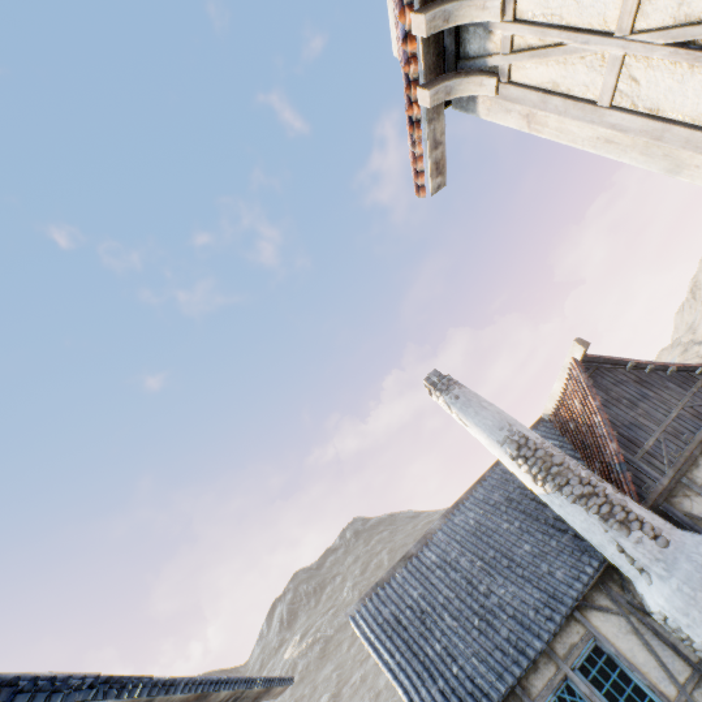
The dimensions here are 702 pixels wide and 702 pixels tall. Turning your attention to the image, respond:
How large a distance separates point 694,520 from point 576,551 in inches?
88.0

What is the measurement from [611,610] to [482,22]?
9.49 metres

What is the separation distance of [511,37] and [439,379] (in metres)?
7.61

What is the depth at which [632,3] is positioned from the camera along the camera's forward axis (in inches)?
101

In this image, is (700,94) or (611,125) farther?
(611,125)

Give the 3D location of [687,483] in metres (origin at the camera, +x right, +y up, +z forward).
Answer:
(6.75, -2.67, 8.27)

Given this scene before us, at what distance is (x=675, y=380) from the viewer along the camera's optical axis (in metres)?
9.48

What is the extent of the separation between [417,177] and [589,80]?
1802mm

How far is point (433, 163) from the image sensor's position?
14.4 ft

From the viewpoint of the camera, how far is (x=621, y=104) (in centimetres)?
299

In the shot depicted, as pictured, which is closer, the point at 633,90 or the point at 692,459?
the point at 633,90

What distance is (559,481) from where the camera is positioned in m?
8.17

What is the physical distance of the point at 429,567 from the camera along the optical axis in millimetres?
10098

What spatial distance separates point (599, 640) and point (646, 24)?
30.2 ft

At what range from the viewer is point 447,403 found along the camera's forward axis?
989cm

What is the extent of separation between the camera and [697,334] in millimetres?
54841

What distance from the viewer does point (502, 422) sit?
9.10 metres

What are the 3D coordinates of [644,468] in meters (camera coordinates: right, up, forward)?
(5.97, -2.39, 8.40)

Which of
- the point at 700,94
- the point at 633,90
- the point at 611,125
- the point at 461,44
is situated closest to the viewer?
the point at 700,94

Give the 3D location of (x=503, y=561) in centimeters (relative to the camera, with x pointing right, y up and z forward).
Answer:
(336, -465, 911)

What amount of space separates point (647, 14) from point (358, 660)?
7250 cm

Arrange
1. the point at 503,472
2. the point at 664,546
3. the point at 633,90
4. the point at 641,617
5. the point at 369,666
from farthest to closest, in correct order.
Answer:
the point at 369,666
the point at 503,472
the point at 641,617
the point at 664,546
the point at 633,90
